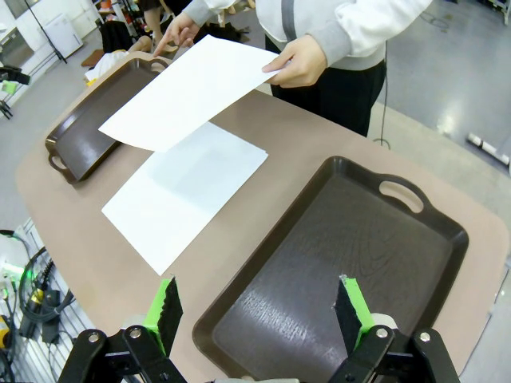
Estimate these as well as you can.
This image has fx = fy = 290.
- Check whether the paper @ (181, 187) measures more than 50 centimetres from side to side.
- no
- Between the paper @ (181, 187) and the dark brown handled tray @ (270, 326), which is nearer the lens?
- The dark brown handled tray, I think.
